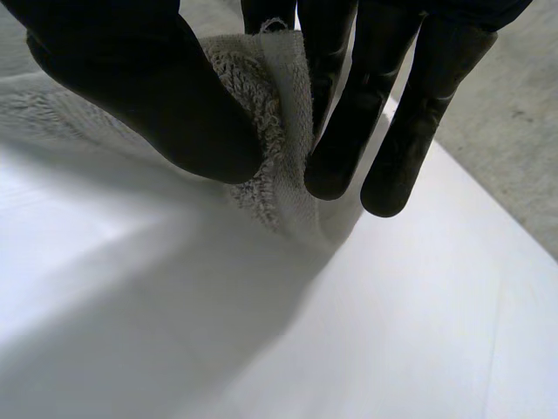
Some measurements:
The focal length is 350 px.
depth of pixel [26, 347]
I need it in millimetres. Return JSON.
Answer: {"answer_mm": 124}
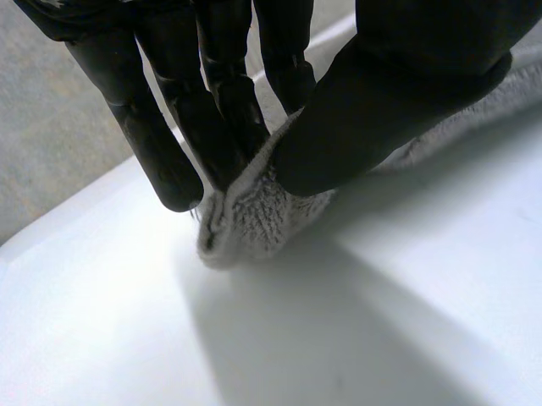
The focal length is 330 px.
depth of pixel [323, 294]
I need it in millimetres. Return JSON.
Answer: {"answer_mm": 149}
